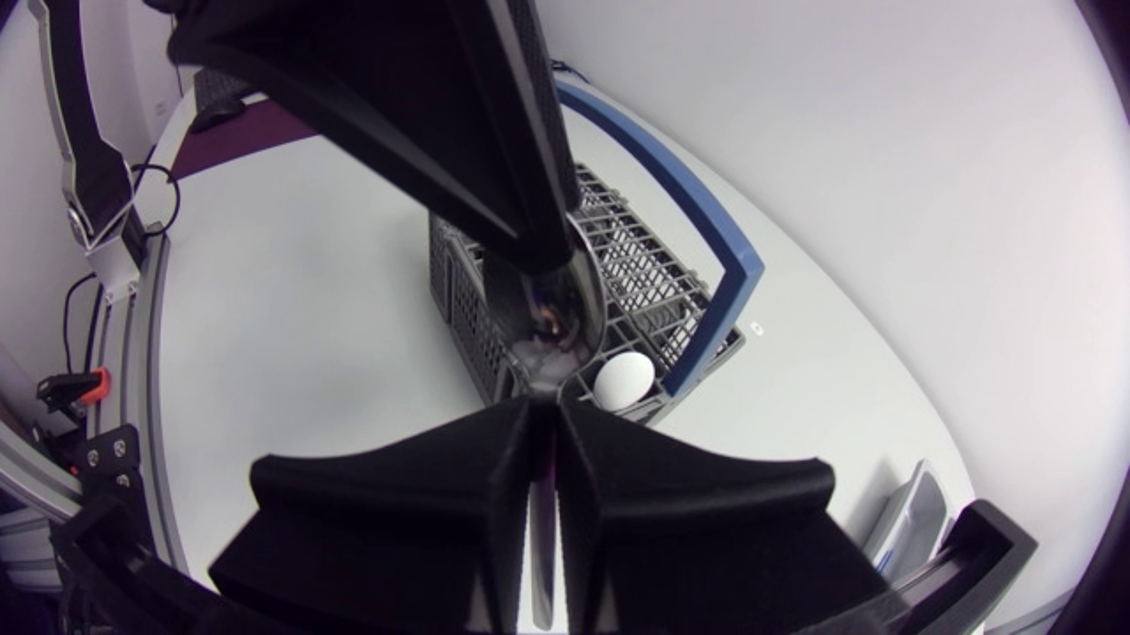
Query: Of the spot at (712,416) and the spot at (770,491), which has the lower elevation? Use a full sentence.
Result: Of the spot at (712,416) and the spot at (770,491), the spot at (712,416) is lower.
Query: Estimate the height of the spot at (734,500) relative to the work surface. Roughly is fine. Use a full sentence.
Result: Measured up from the work surface, the spot at (734,500) is at 26 centimeters.
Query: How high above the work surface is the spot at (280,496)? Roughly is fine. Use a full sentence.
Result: The spot at (280,496) is 25 centimeters above the work surface.
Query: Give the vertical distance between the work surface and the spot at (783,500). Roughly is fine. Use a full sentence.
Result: The spot at (783,500) is 26 centimeters above the work surface.
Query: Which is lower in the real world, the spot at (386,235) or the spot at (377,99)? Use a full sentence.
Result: The one that's lower is the spot at (386,235).
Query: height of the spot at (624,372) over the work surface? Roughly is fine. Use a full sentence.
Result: Measured up from the work surface, the spot at (624,372) is at 15 centimeters.
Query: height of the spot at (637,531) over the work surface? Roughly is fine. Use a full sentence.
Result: The spot at (637,531) is 25 centimeters above the work surface.
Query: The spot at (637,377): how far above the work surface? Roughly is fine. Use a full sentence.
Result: Measured up from the work surface, the spot at (637,377) is at 15 centimeters.
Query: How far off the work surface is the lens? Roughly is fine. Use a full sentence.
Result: The camera is 30 centimeters above the work surface.
